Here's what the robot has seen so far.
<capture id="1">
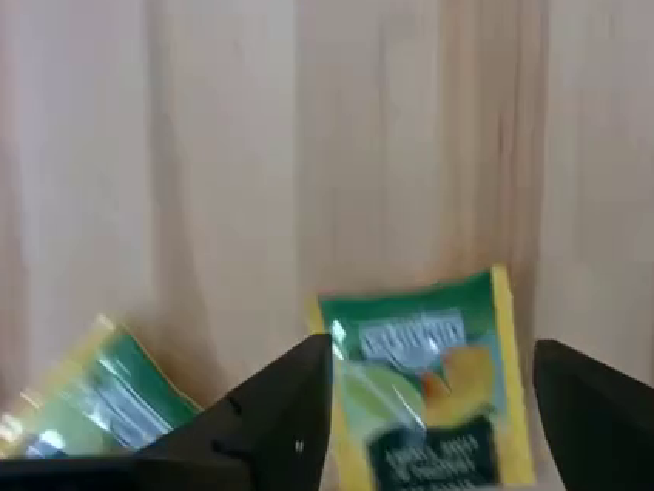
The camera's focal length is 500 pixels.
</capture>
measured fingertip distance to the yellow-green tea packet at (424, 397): 0.070 m
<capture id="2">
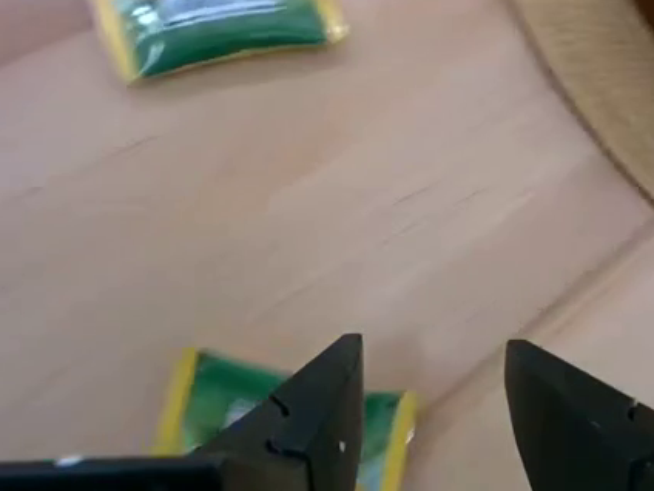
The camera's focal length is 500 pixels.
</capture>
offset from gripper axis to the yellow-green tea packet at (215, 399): 0.061 m to the left, 0.026 m down
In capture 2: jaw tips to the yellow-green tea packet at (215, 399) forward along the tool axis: 0.023 m
